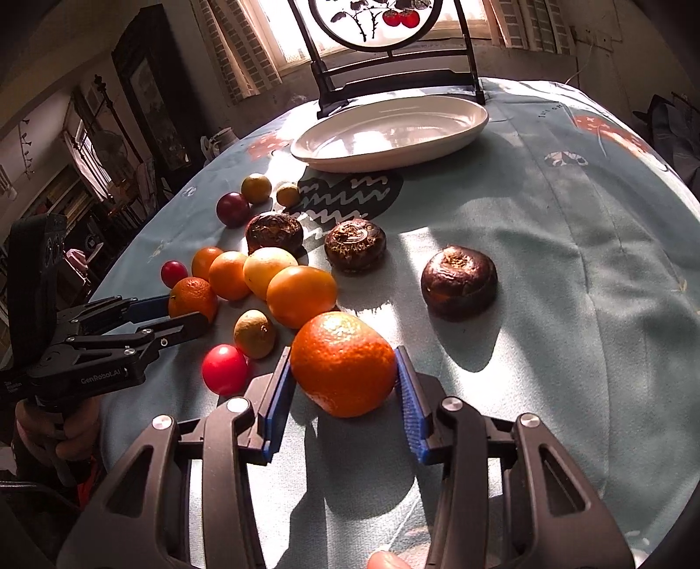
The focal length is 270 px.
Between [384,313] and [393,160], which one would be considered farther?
[393,160]

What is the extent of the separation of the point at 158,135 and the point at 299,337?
80.22 inches

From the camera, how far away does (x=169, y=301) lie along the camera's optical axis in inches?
7.00

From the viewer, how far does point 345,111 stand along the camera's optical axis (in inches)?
14.88

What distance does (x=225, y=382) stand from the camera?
13.4 cm

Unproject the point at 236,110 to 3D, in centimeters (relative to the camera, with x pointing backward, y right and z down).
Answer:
(-124.2, -65.3, -102.8)

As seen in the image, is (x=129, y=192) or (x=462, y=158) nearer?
(x=462, y=158)

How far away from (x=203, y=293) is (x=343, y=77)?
4.030 feet

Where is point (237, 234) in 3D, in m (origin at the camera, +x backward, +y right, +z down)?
(-0.272, -0.119, -0.055)

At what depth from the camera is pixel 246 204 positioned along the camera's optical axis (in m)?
0.284

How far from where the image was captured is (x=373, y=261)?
0.173 m

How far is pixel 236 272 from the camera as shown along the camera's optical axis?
0.593 ft

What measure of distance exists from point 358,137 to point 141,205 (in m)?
2.789

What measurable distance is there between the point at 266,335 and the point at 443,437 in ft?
0.367

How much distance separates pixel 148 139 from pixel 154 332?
82.55 inches

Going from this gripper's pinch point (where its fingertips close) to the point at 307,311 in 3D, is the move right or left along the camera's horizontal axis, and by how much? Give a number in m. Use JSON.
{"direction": "left", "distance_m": 0.022}

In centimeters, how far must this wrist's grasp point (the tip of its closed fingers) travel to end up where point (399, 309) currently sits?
4.3

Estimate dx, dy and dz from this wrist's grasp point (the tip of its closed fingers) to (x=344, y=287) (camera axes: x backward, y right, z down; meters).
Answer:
(-0.047, -0.002, -0.035)

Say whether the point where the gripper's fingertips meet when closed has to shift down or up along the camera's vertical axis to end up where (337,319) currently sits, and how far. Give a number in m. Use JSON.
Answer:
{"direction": "up", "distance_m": 0.023}

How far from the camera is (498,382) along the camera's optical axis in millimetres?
102

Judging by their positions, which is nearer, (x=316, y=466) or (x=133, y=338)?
(x=316, y=466)

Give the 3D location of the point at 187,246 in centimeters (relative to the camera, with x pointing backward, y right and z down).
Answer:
(-30.4, -20.7, -5.1)

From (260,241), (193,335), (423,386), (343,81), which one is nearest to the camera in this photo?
(423,386)

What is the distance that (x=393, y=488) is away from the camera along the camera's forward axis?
0.084 m

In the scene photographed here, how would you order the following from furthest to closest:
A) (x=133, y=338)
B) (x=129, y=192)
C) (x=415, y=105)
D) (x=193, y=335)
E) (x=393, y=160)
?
(x=129, y=192), (x=415, y=105), (x=393, y=160), (x=193, y=335), (x=133, y=338)

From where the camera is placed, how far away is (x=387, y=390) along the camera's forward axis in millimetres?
98

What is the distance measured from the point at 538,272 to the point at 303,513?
17.5 centimetres
